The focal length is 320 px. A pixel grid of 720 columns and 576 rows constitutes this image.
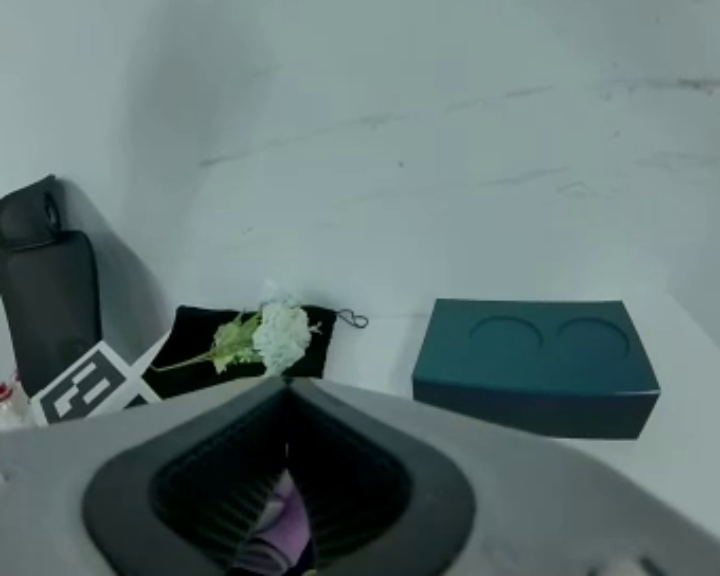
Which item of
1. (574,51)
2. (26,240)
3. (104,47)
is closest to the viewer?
(574,51)

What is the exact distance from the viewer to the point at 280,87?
1.247ft

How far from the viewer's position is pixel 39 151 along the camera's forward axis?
0.515 meters

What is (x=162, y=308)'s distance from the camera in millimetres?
660

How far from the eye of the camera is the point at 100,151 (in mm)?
484

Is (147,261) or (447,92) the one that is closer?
(447,92)

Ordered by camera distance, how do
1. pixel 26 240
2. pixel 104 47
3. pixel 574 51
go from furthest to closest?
pixel 26 240
pixel 104 47
pixel 574 51

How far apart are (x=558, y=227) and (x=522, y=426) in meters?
0.263

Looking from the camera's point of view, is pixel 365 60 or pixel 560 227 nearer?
pixel 365 60

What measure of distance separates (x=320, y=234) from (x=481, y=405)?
12.52 inches

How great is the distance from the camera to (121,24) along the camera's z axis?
34.1cm

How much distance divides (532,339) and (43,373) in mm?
1129

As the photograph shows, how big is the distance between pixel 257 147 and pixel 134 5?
1.178 ft

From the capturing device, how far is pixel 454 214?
438 mm

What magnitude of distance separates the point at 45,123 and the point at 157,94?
0.421 m

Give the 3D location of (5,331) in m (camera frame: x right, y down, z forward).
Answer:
(-1.431, 0.270, 0.856)

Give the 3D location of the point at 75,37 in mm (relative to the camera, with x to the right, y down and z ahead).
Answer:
(-563, -491, 355)

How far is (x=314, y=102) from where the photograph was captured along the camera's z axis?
38.6cm

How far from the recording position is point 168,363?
1.583 feet

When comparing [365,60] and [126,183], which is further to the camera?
[126,183]

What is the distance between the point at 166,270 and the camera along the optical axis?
1.957ft

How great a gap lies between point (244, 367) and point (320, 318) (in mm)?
148

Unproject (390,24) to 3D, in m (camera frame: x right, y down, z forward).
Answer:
(0.053, -0.323, 0.321)
